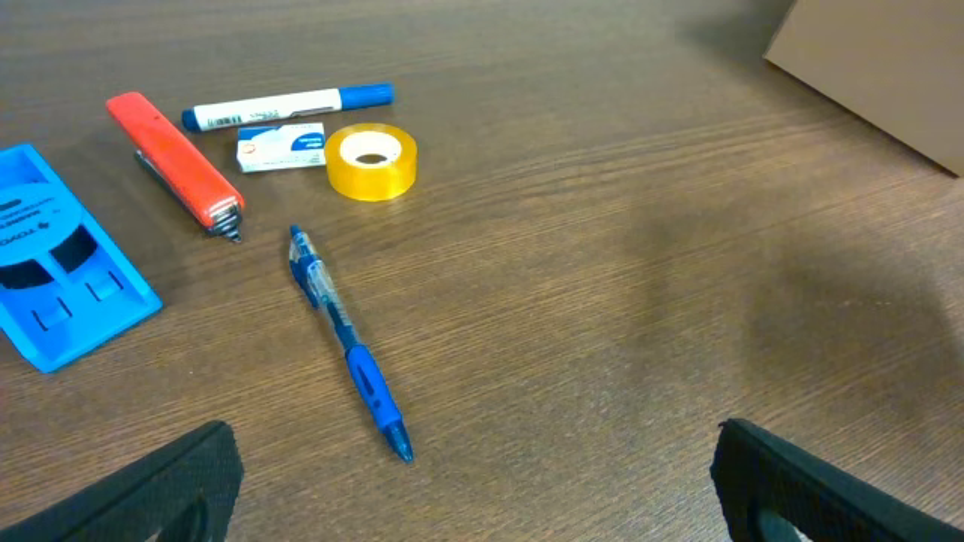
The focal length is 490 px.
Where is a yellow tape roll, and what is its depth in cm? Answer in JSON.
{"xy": [369, 149], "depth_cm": 30.7}
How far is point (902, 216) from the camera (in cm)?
34.2
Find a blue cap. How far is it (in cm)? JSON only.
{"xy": [369, 95], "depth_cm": 34.8}
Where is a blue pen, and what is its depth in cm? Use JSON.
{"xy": [309, 271], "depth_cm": 25.0}
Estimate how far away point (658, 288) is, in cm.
27.9
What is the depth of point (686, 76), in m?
0.434
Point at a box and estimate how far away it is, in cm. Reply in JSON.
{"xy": [871, 50], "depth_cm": 39.5}
